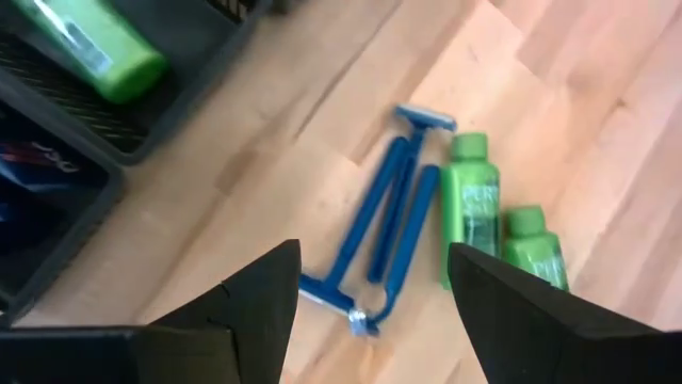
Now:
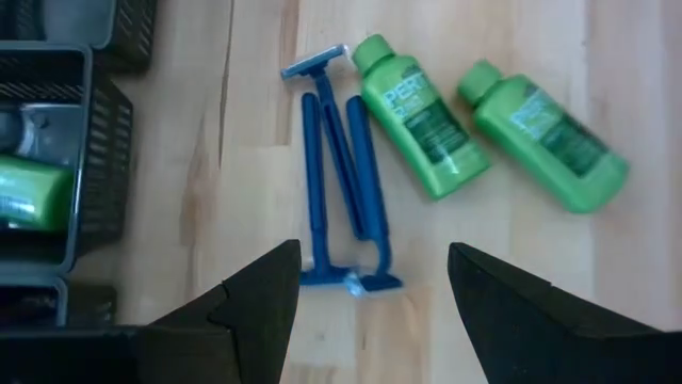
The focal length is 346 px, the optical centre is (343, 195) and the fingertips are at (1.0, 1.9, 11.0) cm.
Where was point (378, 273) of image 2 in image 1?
[373, 319]
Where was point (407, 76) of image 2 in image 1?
[488, 184]
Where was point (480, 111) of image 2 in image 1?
[515, 242]
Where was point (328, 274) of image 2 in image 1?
[331, 294]
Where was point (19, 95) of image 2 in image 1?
out of view
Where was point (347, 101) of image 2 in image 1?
[427, 165]
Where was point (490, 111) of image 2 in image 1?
[522, 248]
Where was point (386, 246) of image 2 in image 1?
[392, 301]
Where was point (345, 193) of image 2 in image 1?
[379, 237]
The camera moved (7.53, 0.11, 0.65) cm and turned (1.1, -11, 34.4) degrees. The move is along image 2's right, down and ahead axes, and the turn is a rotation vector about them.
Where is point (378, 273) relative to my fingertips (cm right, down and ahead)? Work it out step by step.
Match in image 1: (373, 319)
Lens distortion: small
Corrected for the turn = (373, 319) rotated by (-1.1, 11, -34.4) degrees = (511, 272)
Disparity in x = 511 - 378 = 133 px
Pixels from centre = 511 - 343 = 168 px
Depth = (focal length * move right - pixels from centre * move ahead) / disparity = (346 * 7.53 - 168 * 0.65) / 133 = (2605.38 - 109.2) / 133 = 2496.18 / 133 = 18.8 cm
Right of the camera = (x - centre x) * depth / focal length = (378 - 343) * 18.8 / 346 = 1.9 cm
Down from the camera = (y - centre y) * depth / focal length = (273 - 195) * 18.8 / 346 = 4.2 cm
From the fingertips = (right, down, depth) - fingertips = (1.9, 4.2, 18.8) - (1.0, 1.9, 11.0) = (0.9, 2.3, 7.8) cm
Would the fingertips close on that exact spot? no
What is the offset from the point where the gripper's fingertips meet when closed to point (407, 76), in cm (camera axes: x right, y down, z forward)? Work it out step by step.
Match in image 1: (488, 184)
Lens distortion: small
Corrected for the turn = (488, 184) rotated by (-1.1, 11, -34.4) degrees = (535, 81)
Disparity in x = 535 - 407 = 128 px
Pixels from centre = 535 - 343 = 192 px
Depth = (focal length * move right - pixels from centre * move ahead) / disparity = (346 * 7.53 - 192 * 0.65) / 128 = (2605.38 - 124.8) / 128 = 2480.58 / 128 = 19.4 cm
Right of the camera = (x - centre x) * depth / focal length = (407 - 343) * 19.4 / 346 = 3.6 cm
Down from the camera = (y - centre y) * depth / focal length = (76 - 195) * 19.4 / 346 = -6.7 cm
From the fingertips = (right, down, depth) - fingertips = (3.6, -6.7, 19.4) - (1.0, 1.9, 11.0) = (2.6, -8.6, 8.4) cm
Would the fingertips close on that exact spot? no
